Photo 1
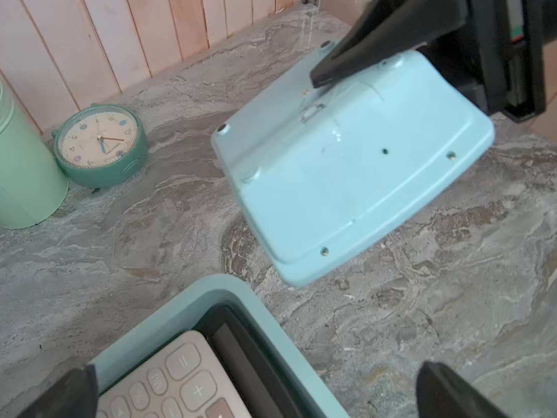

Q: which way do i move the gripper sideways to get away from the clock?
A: right
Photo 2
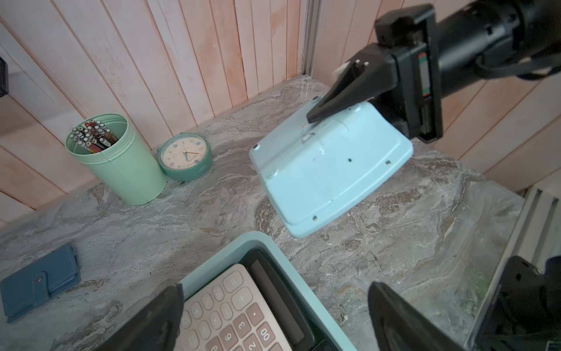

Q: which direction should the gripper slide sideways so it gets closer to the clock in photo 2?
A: left
